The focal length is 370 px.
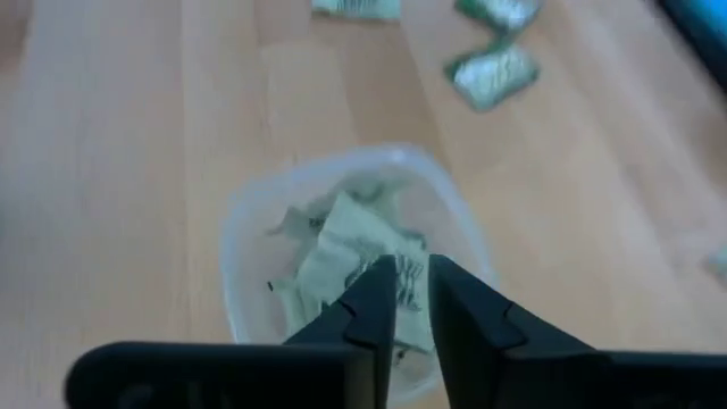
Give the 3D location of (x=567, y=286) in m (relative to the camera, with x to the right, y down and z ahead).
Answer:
(0.098, 0.038, 0.178)

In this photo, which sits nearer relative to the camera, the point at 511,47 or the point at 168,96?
the point at 168,96

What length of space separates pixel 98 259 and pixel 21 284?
3.3 centimetres

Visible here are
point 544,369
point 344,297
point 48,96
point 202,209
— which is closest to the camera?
point 544,369

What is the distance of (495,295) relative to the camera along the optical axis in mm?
78

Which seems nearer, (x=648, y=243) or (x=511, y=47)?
(x=648, y=243)

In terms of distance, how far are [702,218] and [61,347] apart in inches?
12.66

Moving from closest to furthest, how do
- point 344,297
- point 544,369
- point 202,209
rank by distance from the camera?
point 544,369
point 344,297
point 202,209

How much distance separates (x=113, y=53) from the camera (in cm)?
22.5

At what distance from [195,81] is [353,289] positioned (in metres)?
0.195

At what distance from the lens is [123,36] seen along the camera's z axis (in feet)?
0.759

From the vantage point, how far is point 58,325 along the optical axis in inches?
6.36

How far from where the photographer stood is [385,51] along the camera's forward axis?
235 mm

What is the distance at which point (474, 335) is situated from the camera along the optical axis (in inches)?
2.63

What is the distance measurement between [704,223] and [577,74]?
0.369 feet

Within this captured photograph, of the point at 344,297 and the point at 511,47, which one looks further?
the point at 511,47

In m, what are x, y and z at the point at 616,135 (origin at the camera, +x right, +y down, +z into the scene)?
(0.149, -0.043, 0.217)

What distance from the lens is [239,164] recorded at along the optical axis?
19.8cm

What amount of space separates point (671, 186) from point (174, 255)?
26.8 cm

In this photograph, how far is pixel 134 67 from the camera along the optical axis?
222 mm

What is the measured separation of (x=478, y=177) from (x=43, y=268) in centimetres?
22.0

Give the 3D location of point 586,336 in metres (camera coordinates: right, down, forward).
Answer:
(0.102, 0.060, 0.169)

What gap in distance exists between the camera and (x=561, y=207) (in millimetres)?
196
